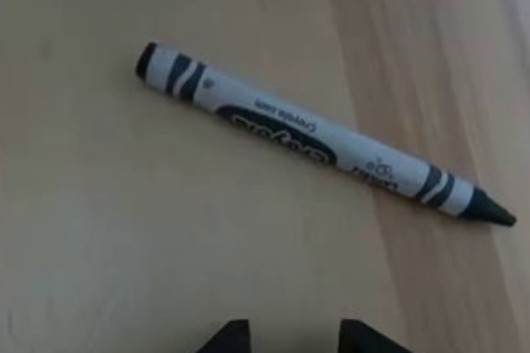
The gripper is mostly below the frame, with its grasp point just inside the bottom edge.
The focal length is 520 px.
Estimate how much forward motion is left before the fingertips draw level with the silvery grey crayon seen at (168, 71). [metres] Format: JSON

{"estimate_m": 0.020}

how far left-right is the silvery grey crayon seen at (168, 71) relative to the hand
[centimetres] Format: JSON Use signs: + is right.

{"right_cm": -2.6}

